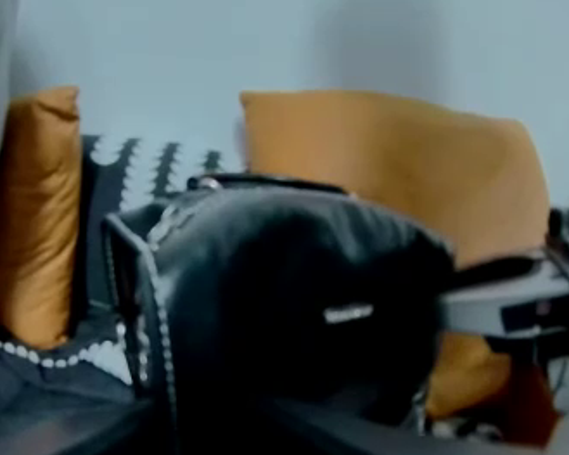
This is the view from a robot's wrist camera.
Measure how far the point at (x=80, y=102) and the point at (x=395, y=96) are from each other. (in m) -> 0.465
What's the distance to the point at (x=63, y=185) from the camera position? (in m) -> 0.240
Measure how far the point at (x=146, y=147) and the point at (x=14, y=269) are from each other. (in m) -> 0.250
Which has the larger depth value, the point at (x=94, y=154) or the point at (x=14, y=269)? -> point at (x=94, y=154)
